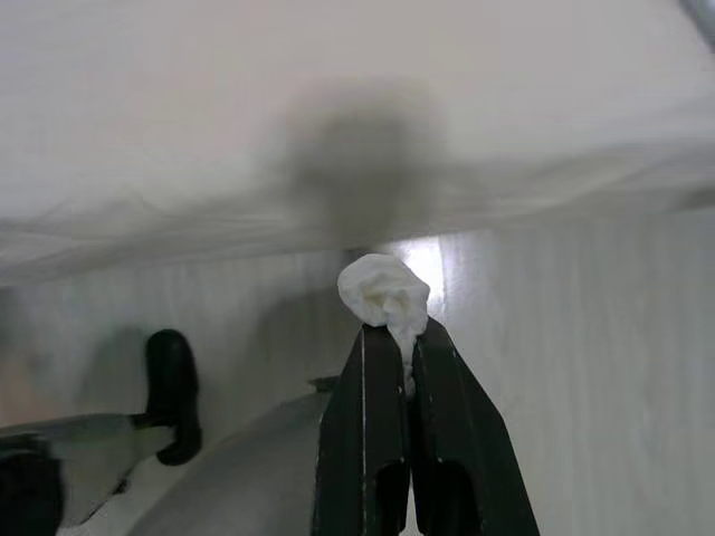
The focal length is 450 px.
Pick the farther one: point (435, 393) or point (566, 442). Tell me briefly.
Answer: Of the pair point (435, 393) and point (566, 442), the one farther out is point (566, 442).
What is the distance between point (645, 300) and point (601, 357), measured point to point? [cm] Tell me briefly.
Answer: The distance of point (645, 300) from point (601, 357) is about 9.8 cm.
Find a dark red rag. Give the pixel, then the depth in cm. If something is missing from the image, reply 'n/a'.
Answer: n/a
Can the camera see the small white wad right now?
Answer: yes
